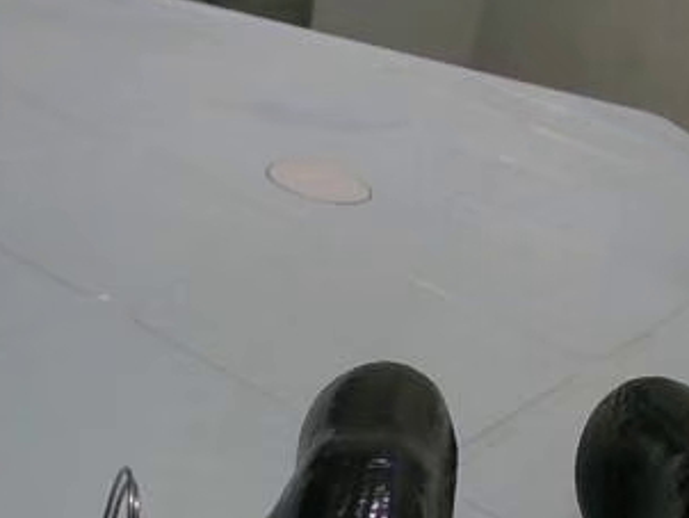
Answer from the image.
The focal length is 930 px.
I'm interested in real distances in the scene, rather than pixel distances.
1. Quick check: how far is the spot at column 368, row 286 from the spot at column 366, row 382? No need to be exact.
About 25 cm
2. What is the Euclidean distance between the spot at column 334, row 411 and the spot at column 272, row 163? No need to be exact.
About 37 cm
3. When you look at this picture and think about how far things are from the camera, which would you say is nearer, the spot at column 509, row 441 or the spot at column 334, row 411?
The spot at column 334, row 411
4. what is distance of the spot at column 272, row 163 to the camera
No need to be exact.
About 45 cm
